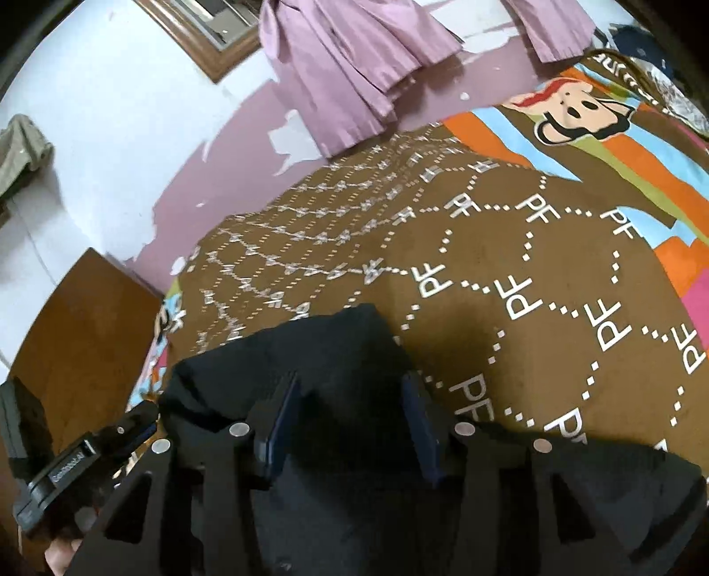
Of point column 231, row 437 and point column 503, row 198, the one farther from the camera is point column 503, row 198.
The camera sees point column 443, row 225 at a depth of 20.9 centimetres.
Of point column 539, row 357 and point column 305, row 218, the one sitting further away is point column 305, row 218.
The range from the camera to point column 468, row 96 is 51.7 centimetres.
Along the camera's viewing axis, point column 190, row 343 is 45.7 centimetres out.
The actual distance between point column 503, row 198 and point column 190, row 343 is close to 53.4 centimetres.
